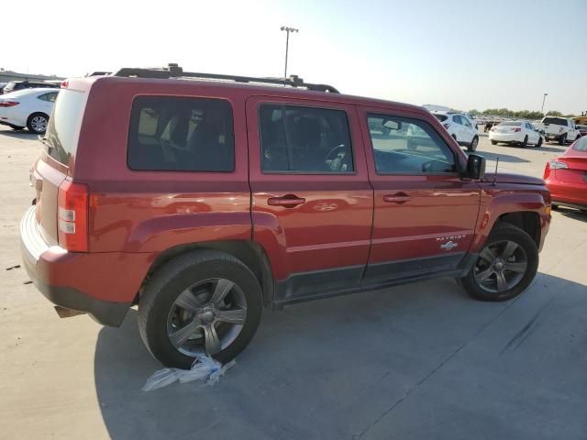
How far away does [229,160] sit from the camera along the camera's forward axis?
2.89 m

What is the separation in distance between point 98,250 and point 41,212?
2.12ft

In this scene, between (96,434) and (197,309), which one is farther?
(197,309)

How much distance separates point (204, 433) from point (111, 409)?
0.59 meters

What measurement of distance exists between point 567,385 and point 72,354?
136 inches

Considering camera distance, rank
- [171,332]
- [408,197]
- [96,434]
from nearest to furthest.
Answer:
[96,434] < [171,332] < [408,197]

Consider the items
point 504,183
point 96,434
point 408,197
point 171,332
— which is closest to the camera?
point 96,434

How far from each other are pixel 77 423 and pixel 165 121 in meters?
1.79

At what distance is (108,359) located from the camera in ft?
10.2

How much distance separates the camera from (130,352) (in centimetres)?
322

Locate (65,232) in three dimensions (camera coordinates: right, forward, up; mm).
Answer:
(-1261, 2494, -69)

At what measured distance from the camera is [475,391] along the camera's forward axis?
118 inches

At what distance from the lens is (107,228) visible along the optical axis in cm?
253

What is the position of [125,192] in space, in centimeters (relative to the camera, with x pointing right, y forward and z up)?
(-95, 254, 16)

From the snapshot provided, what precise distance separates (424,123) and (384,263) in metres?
1.25

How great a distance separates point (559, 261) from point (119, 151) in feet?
18.4

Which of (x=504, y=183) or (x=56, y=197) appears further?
(x=504, y=183)

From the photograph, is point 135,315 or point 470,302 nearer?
point 135,315

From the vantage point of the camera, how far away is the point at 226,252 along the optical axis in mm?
3021

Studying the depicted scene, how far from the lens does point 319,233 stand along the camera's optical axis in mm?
3240

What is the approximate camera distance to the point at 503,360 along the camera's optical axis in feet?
11.2

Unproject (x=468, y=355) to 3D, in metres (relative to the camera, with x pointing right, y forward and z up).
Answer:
(1.34, 3.45, -1.04)

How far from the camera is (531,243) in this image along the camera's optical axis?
444cm
